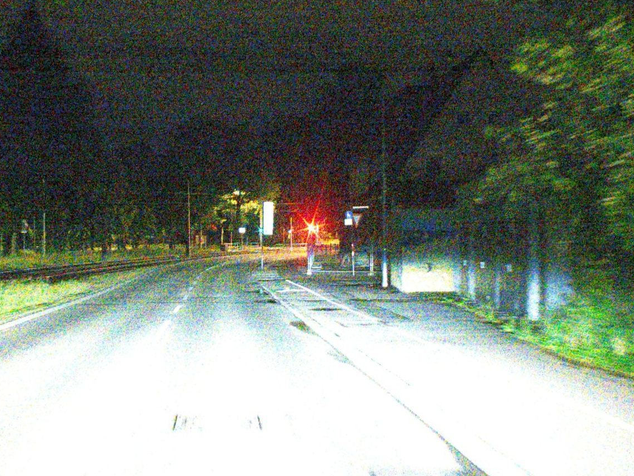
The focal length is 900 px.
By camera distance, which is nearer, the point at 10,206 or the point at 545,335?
the point at 545,335

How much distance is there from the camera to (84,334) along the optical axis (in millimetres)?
14881

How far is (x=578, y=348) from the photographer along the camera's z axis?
12.0m

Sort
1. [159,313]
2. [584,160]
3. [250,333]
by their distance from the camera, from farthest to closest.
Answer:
[159,313] > [250,333] > [584,160]

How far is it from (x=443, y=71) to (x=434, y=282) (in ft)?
118

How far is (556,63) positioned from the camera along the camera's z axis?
12337 mm

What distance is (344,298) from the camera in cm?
2451

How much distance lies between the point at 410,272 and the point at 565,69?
59.5ft

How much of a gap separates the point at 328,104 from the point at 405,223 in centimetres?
4782

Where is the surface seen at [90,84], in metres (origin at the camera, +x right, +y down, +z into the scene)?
(-19.86, -12.81, 77.55)

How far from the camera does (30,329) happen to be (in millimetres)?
15771

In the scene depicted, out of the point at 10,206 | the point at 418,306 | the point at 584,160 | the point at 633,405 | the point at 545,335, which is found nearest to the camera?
the point at 633,405

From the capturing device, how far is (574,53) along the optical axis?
12766 mm

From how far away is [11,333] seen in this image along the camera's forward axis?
1500 centimetres

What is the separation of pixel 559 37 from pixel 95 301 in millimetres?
15530

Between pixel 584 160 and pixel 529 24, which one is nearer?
pixel 584 160

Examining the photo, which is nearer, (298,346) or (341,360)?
(341,360)

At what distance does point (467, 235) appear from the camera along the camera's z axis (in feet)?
89.8

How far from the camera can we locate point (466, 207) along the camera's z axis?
90.4ft

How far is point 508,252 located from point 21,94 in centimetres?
4825

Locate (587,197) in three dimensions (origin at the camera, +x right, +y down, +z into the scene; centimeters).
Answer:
(341, -49, 1175)

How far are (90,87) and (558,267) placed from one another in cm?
6618

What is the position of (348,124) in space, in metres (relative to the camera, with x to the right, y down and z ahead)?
(2.50, -8.83, 73.97)
